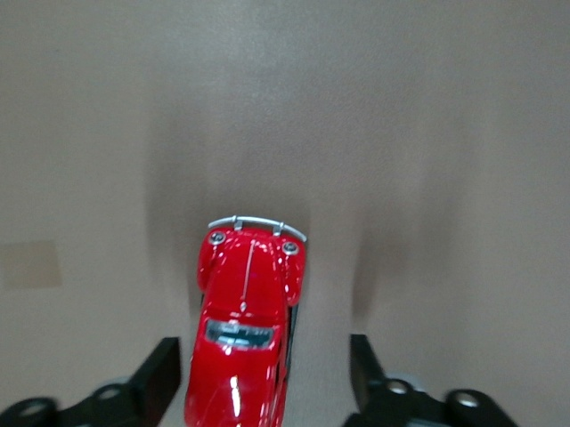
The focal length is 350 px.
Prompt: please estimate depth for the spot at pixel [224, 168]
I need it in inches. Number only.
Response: 6.1

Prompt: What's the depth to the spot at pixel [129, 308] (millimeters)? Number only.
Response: 166

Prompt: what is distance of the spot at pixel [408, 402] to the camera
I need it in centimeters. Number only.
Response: 10.2

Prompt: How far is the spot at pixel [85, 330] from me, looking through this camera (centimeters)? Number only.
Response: 16.9

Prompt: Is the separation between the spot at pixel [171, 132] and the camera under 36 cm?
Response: yes

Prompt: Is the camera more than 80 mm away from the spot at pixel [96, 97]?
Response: yes

